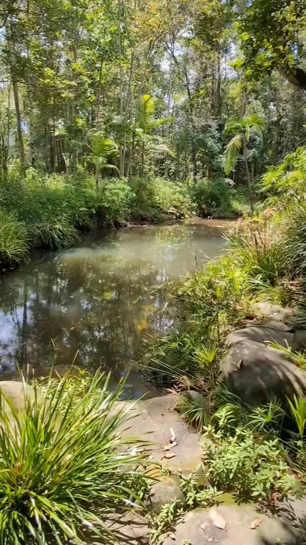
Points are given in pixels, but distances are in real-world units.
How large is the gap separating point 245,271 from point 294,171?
6.72ft

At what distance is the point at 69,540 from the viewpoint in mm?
1764

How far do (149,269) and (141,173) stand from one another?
8.99 meters

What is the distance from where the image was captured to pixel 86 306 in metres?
5.70

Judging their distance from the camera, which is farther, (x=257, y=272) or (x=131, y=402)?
(x=257, y=272)

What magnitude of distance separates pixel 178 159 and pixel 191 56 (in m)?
4.65

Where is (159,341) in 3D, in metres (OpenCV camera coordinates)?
(0.07, 0.78, 4.17)

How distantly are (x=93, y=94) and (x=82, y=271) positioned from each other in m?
8.76

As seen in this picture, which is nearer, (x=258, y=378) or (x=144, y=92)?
(x=258, y=378)

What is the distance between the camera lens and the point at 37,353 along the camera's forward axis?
4340 millimetres

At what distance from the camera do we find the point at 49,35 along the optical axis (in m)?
8.47

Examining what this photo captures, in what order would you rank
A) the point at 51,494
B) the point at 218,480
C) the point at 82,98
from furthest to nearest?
the point at 82,98 > the point at 218,480 > the point at 51,494

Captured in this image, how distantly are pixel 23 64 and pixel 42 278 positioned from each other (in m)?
4.91

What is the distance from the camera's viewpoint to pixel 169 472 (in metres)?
2.18

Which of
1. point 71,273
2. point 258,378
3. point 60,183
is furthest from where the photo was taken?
point 60,183

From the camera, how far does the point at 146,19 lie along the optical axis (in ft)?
39.2

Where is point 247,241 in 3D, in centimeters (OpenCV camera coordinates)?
(128, -43, 485)

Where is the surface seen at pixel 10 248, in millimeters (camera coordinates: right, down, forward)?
(-2779, -485, 7059)

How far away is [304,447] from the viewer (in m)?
2.30

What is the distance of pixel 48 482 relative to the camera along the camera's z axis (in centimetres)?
182

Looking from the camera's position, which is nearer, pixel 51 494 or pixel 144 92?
pixel 51 494

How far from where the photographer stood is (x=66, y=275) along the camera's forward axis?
23.3 feet

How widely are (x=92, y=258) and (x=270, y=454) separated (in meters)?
6.54
